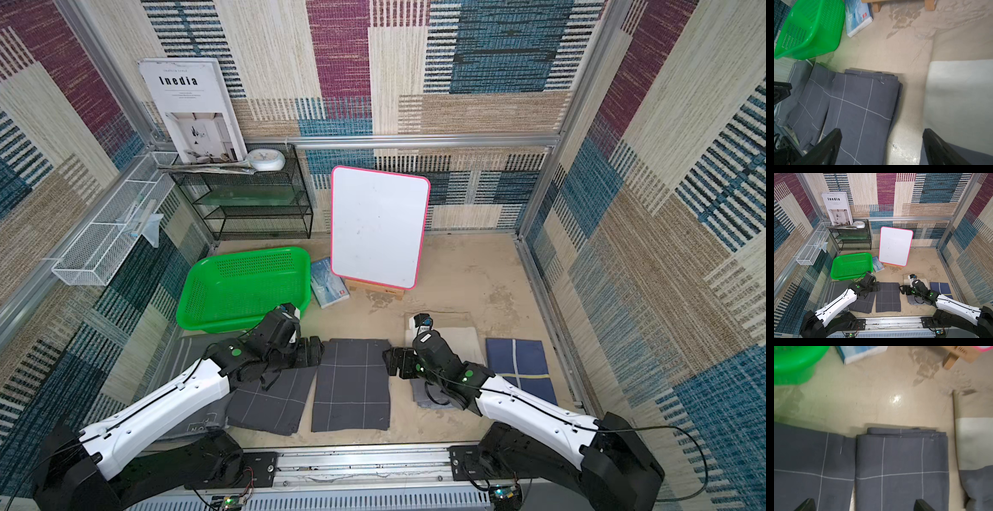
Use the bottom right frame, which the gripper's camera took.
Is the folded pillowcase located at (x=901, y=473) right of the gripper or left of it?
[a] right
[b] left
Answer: [a]
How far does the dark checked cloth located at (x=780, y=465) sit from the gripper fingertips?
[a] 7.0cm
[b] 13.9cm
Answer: [b]
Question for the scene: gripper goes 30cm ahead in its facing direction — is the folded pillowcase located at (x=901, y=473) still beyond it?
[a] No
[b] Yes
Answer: [a]
